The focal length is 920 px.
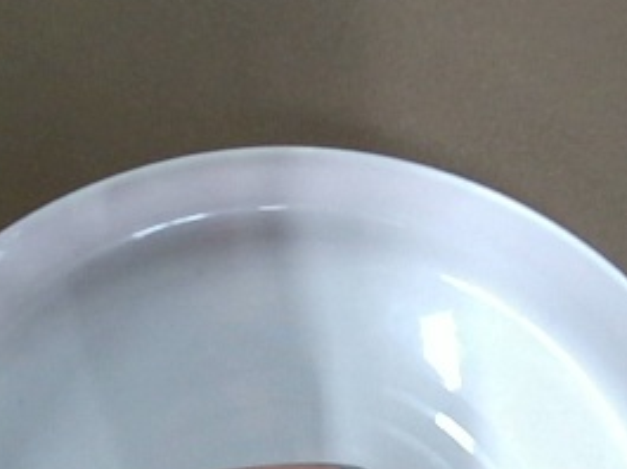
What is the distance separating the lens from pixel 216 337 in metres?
0.171

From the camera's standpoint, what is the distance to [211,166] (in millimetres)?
159

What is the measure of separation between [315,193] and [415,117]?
0.098ft

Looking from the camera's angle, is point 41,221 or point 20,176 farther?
point 20,176

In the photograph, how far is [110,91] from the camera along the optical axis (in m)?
0.181

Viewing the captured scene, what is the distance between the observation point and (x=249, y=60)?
0.596 feet

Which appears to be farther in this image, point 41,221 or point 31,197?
point 31,197

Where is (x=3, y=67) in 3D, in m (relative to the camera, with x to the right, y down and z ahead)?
(-0.059, -0.032, 0.181)

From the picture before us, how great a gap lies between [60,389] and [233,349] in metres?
0.033

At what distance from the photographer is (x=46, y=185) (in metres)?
0.180

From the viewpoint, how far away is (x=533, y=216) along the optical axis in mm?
161

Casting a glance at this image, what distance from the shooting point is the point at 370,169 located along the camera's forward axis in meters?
0.162

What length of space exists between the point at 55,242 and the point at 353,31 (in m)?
0.070

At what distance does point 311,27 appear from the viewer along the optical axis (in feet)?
0.598

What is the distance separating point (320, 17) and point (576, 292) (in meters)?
0.072

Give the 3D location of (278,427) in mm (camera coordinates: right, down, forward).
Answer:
(-7, 37, 172)

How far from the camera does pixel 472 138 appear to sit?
181 millimetres

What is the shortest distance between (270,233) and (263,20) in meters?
0.043

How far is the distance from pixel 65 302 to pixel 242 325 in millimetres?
33

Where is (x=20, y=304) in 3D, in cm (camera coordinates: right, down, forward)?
(-5.3, 1.3, 16.6)
